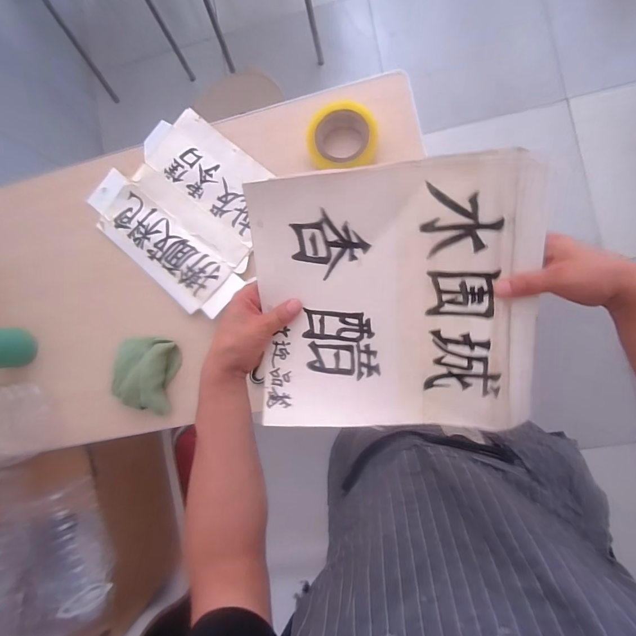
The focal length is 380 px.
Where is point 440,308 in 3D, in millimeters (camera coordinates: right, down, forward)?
(129, -10, 397)

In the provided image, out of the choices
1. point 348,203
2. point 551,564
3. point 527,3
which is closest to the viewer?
point 551,564

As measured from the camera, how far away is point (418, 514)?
33.7 centimetres

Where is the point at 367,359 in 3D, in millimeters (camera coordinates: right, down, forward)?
(56, 47, 430)

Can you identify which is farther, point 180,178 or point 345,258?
point 180,178

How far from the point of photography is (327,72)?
1.48m

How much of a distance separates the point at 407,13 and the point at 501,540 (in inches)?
69.54

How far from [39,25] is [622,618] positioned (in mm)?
1946

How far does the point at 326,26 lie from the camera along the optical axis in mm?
1429

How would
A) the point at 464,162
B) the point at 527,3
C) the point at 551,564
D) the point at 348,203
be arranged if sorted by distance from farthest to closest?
the point at 527,3 → the point at 348,203 → the point at 464,162 → the point at 551,564

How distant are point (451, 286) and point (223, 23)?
6.095 feet

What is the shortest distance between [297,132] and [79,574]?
3.162 feet

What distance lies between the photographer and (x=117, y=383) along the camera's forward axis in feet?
2.24

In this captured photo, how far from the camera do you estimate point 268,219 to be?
406mm

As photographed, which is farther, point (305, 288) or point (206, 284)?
point (206, 284)

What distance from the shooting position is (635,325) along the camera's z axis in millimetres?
346

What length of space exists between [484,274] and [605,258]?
3.86 inches

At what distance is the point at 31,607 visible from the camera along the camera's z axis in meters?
0.73

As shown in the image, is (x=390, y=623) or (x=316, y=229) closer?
(x=390, y=623)

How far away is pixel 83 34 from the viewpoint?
1426 mm

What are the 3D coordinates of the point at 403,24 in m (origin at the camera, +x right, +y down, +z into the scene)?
(0.324, -1.116, 1.428)

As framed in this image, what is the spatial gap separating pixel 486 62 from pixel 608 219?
86.2 cm

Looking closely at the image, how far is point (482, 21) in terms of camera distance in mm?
1412
